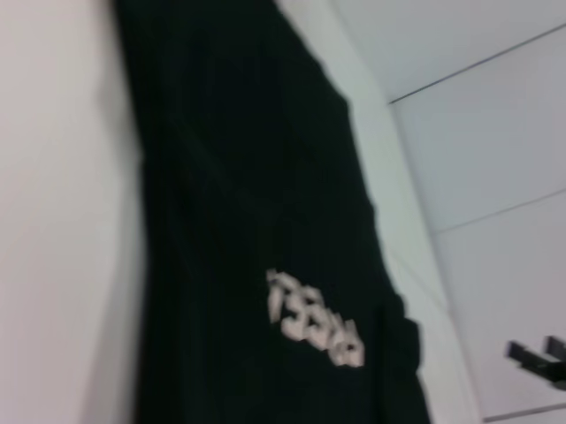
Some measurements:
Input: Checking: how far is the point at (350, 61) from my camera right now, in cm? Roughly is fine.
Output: Approximately 108 cm
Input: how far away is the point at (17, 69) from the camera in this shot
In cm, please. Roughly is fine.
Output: Approximately 26 cm
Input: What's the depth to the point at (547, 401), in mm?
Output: Approximately 923 mm
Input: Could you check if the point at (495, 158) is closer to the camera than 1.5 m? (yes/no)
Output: Yes
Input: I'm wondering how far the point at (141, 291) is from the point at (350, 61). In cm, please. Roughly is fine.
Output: Approximately 90 cm
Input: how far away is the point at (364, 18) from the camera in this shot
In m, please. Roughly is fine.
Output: Approximately 1.14 m
